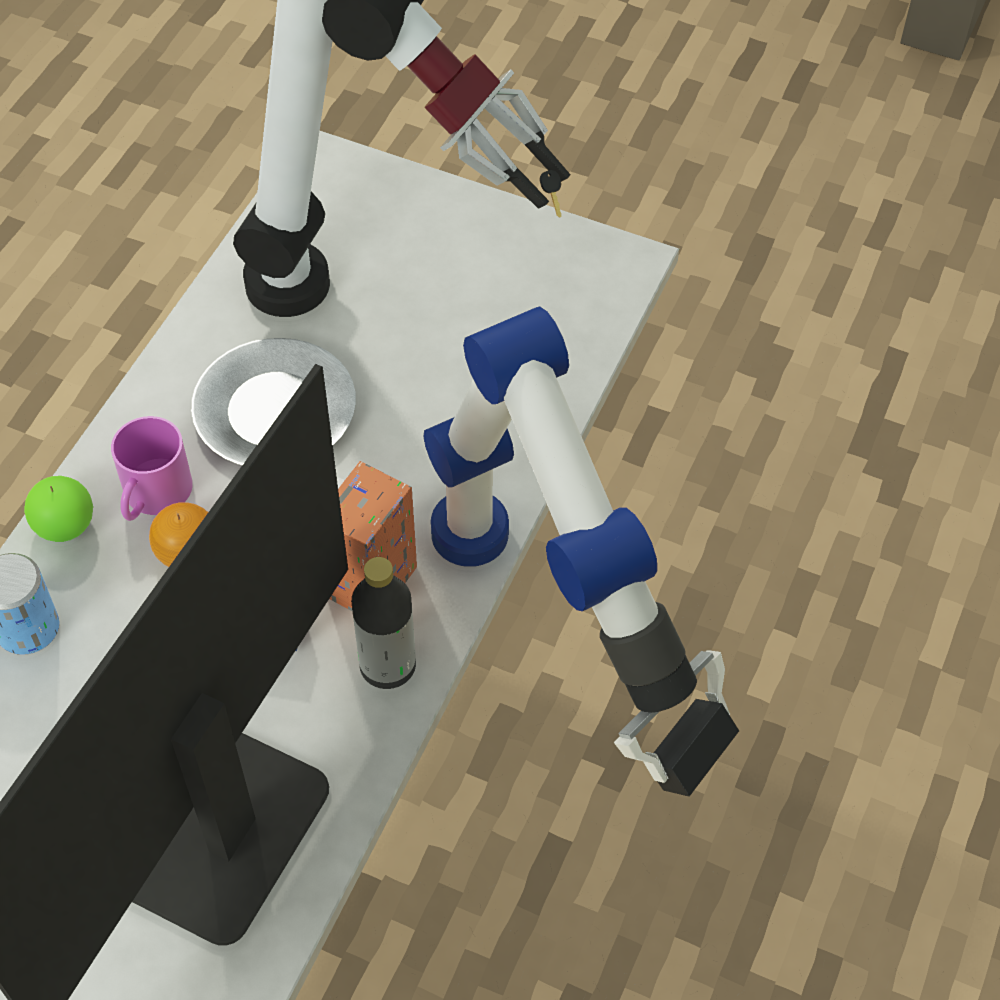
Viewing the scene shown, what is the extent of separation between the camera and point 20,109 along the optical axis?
12.293 feet

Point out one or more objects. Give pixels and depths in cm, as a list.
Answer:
- can (25, 606): 192.6 cm
- bottle (383, 626): 186.5 cm

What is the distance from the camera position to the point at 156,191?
3613 millimetres

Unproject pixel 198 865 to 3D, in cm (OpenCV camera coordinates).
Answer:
(-32.1, 38.9, 185.1)

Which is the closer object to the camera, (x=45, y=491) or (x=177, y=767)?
(x=177, y=767)

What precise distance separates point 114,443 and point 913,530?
1.627 m

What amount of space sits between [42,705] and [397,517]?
1.503 feet

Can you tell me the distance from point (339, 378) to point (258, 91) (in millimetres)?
1761

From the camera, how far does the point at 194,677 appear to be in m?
1.636

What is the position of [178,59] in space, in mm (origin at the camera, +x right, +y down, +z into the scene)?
(-710, -973, 3837)

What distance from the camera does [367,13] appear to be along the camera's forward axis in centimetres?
184.0

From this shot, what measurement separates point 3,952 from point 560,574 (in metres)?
0.586

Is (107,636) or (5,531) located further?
(5,531)

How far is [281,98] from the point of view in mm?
1979

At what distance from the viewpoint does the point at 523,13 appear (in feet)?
12.889

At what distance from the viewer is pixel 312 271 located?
2.289 m

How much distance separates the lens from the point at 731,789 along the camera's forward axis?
9.393 ft

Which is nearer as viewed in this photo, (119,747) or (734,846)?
(119,747)
